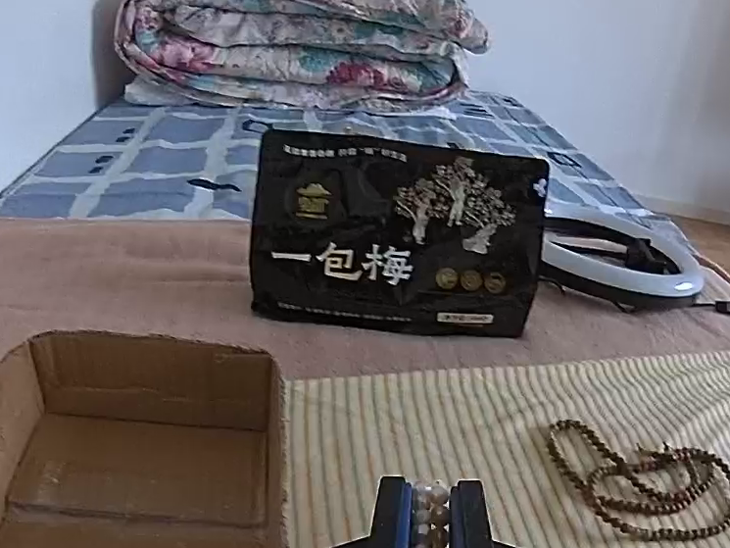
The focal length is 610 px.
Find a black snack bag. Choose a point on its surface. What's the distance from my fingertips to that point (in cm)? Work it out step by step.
Where the fingertips would meet: pixel (424, 500), depth ≈ 13.1 cm
Black snack bag: pixel (371, 231), depth ≈ 47.3 cm
Ahead = object depth − fingertip depth = 47.3 − 13.1 = 34.2 cm
Right of the fingertips ≈ -4.3 cm
Down from the fingertips ≈ -12.3 cm
Total distance = √(ahead² + right² + down²) = √(34.2² + (-4.3)² + (-12.3)²) = 36.6 cm
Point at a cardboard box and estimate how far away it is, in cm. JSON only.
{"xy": [105, 497], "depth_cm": 29.3}
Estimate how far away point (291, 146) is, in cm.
44.3
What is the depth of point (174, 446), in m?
0.34
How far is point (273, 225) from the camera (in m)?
0.45
